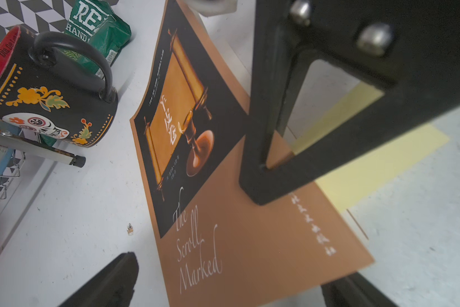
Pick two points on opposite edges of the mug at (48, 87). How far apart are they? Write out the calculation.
Actual span ~ 12.4 cm
Endpoints: (35, 131), (65, 34)
Span in the image = sqrt((65 - 35)**2 + (131 - 34)**2) = 102 px
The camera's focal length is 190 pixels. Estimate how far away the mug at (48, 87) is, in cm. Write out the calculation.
Distance from the camera = focal length * actual span / span in the image = 190 * 12.4 / 102 = 23.1 cm
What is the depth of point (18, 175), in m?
0.414
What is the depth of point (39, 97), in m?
0.216
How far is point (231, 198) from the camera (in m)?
0.101
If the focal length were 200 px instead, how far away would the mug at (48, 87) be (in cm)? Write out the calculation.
Distance from the camera = focal length * actual span / span in the image = 200 * 12.4 / 102 = 24.3 cm
